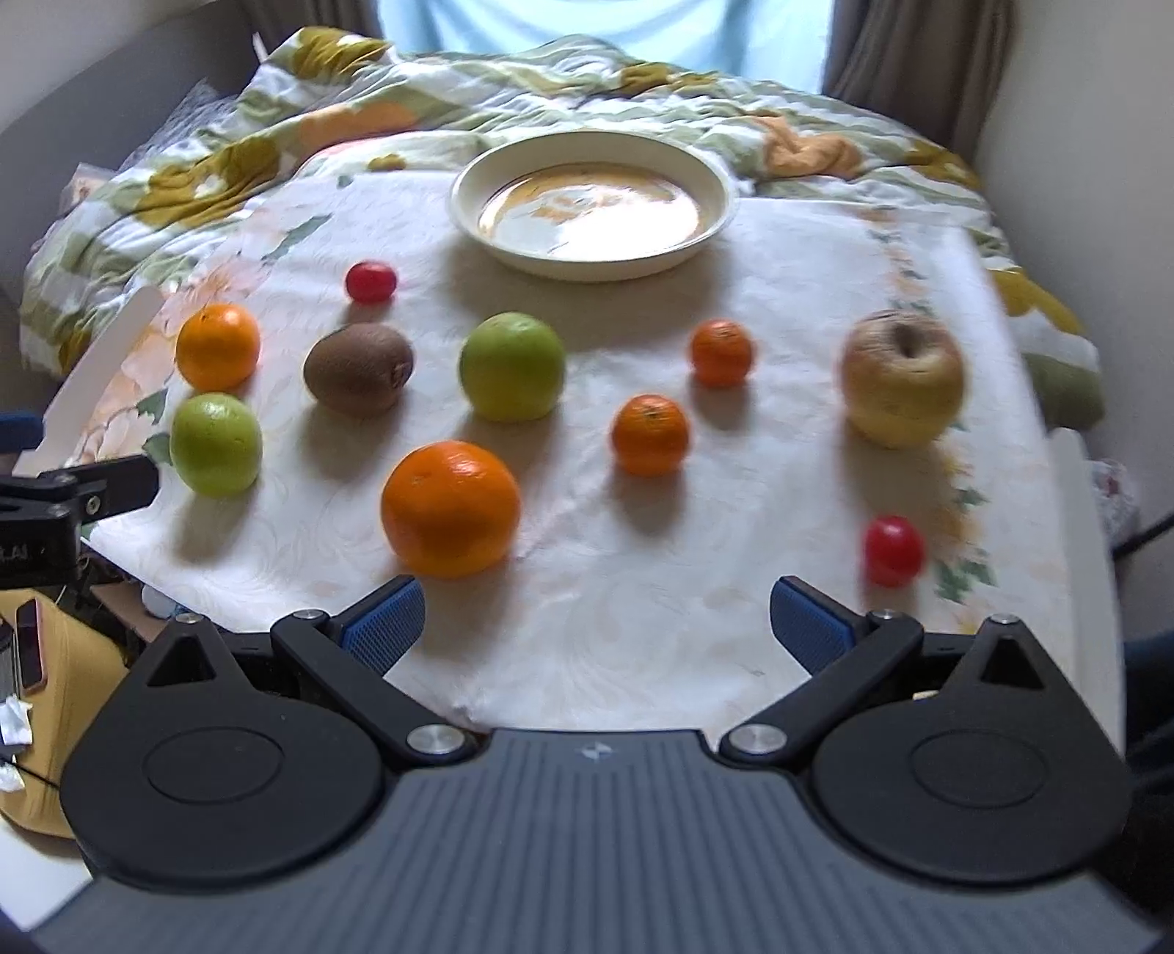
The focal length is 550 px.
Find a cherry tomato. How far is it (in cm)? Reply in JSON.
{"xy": [894, 551], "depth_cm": 20.7}
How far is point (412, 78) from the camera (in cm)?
77.8
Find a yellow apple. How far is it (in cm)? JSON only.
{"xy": [901, 379], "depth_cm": 21.9}
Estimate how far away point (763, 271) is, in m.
0.336
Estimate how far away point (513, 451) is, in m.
0.257
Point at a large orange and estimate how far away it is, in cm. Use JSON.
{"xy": [450, 508], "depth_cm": 19.4}
